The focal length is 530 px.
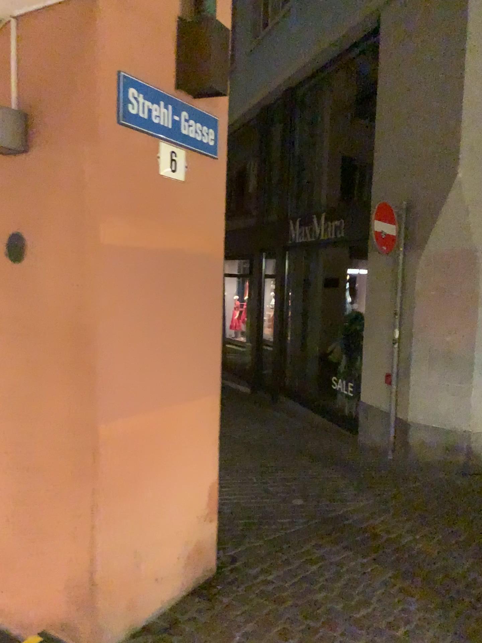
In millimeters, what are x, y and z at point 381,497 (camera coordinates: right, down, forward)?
(1166, 1505, 4402)

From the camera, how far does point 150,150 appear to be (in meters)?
2.39

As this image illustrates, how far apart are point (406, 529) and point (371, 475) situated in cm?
107

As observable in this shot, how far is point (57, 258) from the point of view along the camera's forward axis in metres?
2.25

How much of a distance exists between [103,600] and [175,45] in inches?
99.5

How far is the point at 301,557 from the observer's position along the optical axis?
3.35m

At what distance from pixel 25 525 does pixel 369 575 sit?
200cm

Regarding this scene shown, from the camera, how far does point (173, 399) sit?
107 inches

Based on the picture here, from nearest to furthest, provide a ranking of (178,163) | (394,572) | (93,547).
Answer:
(93,547) → (178,163) → (394,572)

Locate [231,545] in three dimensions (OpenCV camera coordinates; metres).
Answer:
(-0.06, 1.50, 3.47)

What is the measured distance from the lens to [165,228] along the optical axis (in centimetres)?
256

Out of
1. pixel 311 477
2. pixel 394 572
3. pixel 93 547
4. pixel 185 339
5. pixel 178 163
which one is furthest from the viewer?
pixel 311 477

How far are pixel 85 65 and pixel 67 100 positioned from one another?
0.15 m

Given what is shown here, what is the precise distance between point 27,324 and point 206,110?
53.4 inches

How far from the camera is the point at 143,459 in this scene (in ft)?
8.25

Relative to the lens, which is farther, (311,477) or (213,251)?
(311,477)

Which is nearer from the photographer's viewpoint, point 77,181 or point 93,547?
point 77,181

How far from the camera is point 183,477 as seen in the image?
285 cm

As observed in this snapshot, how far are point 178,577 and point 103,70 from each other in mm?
2478

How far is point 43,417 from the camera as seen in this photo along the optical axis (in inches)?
92.3

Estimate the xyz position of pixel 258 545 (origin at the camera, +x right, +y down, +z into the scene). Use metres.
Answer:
(0.12, 1.50, 3.49)

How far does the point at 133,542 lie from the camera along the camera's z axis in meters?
2.49
